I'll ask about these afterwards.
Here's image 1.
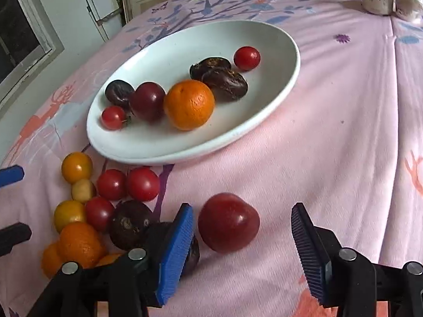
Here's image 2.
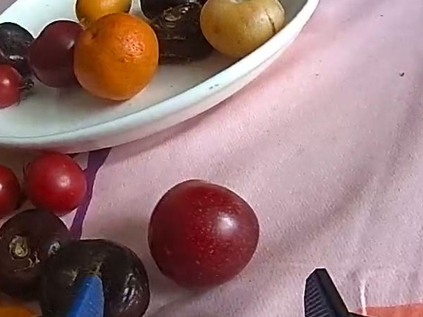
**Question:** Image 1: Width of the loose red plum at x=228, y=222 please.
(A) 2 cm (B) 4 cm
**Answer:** B

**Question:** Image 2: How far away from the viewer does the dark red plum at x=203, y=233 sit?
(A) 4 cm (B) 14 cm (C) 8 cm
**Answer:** B

